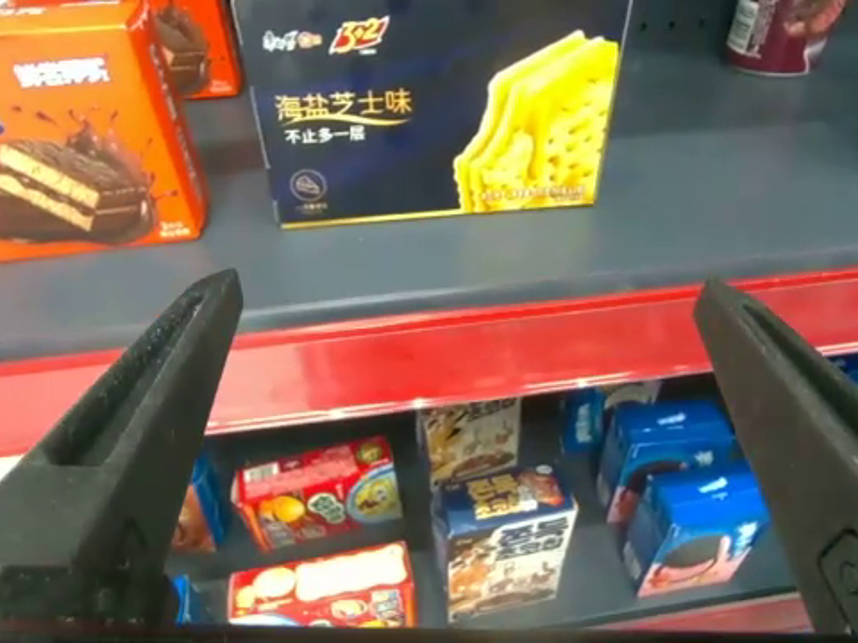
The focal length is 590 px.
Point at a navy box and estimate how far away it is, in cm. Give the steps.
Location: (431, 97)
Edge pixels: (254, 114), (610, 114)
Span in pixels = 610 − 254 = 356 px
Real span ≈ 16.0 cm
Distance = focal length × real span ÷ span in pixels = 590 × 16.0 ÷ 356 = 26.5 cm
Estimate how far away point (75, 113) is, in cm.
23.9
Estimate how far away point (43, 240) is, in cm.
27.4
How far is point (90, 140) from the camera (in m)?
0.247
